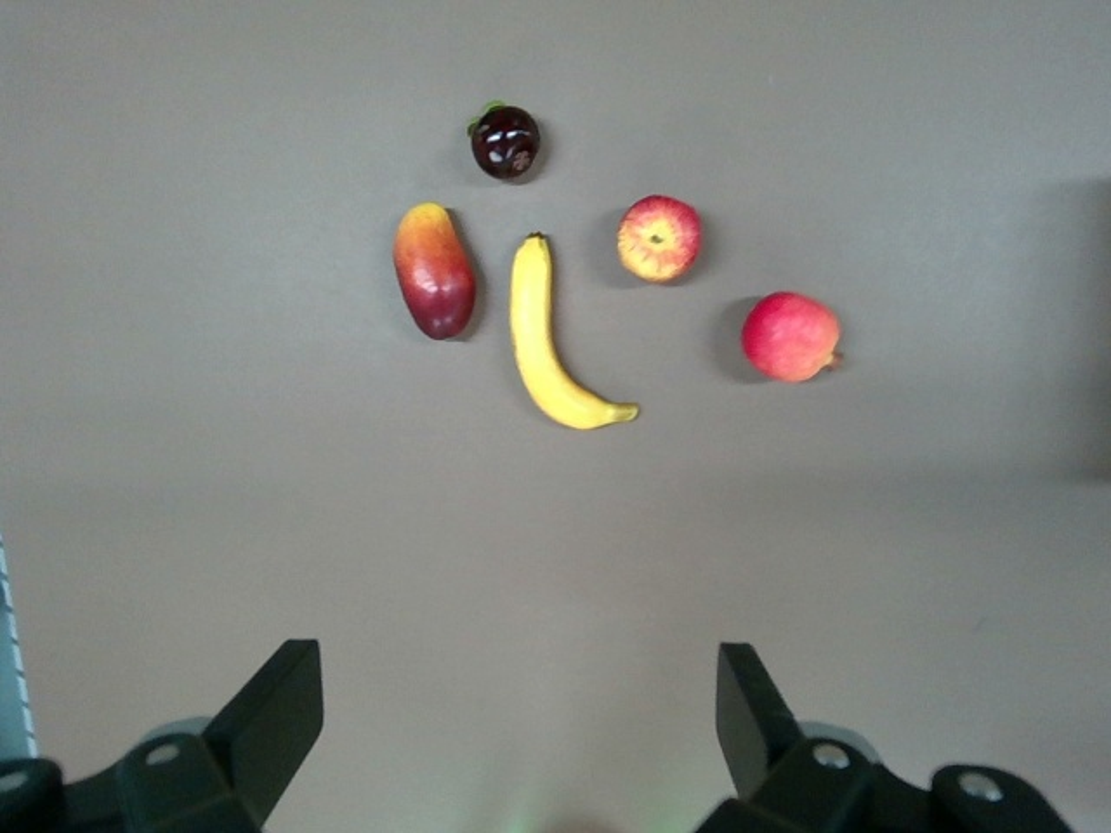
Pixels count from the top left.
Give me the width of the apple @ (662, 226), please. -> Something like 0.069 m.
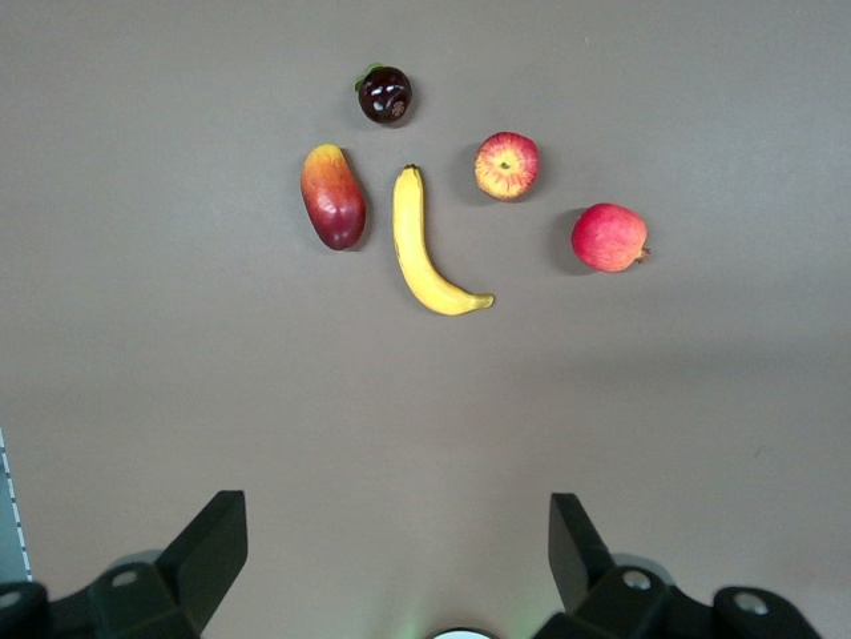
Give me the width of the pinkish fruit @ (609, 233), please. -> Something like 0.077 m.
